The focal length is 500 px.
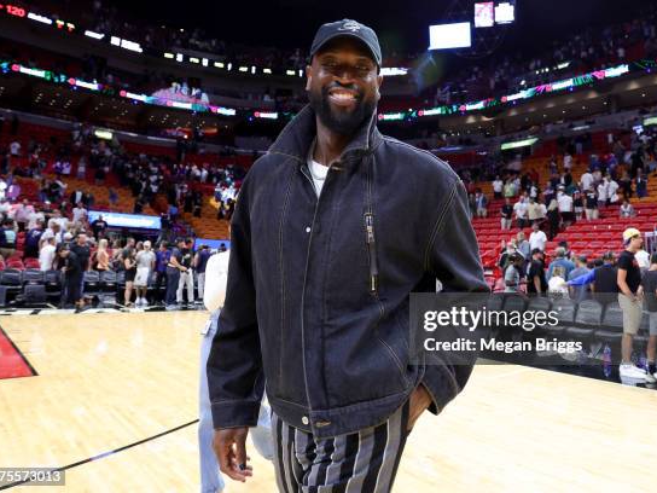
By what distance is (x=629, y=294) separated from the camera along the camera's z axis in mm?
5745

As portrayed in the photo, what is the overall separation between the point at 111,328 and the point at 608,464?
8.38m

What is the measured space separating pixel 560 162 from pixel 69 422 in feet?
75.8

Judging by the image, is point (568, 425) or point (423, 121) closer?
point (568, 425)

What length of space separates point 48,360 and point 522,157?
78.1ft

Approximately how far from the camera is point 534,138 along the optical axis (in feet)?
84.0

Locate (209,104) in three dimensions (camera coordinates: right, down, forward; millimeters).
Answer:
(-7309, -8740, 30809)

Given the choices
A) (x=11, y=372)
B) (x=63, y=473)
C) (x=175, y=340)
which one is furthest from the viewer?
(x=175, y=340)

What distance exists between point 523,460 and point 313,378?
9.40 feet

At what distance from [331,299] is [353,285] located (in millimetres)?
56

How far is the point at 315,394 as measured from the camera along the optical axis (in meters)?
1.06

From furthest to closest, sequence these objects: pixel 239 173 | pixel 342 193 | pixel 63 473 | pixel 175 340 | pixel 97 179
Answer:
1. pixel 239 173
2. pixel 97 179
3. pixel 175 340
4. pixel 63 473
5. pixel 342 193

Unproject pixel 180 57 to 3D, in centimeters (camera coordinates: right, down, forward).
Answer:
(-884, -1132, 3001)

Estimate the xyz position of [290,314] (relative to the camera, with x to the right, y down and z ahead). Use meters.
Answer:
(-0.09, 0.15, 1.12)

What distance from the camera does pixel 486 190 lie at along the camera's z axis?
75.8ft

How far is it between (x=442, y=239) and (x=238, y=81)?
34.4m

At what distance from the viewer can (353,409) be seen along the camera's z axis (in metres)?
1.04

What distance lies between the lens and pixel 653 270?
5.69 meters

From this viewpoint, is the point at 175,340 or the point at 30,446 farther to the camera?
the point at 175,340

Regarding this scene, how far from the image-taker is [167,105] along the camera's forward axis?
94.2ft

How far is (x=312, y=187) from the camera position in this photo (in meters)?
1.17

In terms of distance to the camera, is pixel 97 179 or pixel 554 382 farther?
pixel 97 179

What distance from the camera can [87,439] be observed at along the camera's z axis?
365 centimetres
